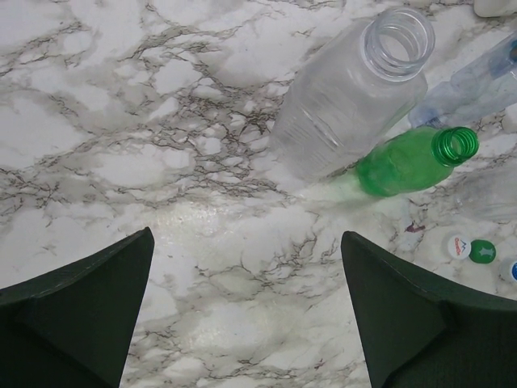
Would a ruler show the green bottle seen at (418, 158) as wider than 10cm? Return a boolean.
False
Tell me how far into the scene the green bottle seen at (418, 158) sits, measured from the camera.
Depth: 27.0cm.
